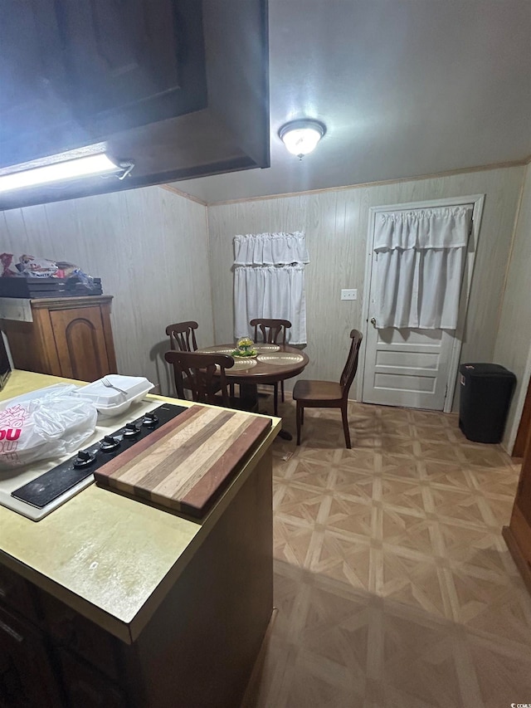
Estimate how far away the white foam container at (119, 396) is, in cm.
100.1
